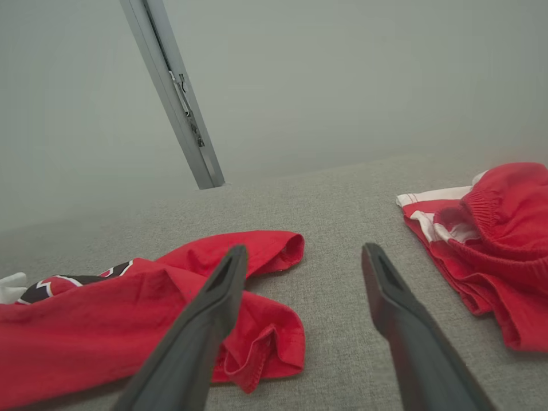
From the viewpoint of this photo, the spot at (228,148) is 28.6 inches away.
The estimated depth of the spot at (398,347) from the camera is 2.7 inches.
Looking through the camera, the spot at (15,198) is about 32.4 inches away.
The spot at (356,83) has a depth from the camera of 24.4 inches.
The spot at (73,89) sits 26.1 inches from the camera.
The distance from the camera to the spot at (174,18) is 23.3 inches.
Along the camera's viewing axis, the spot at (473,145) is 25.8 inches out.
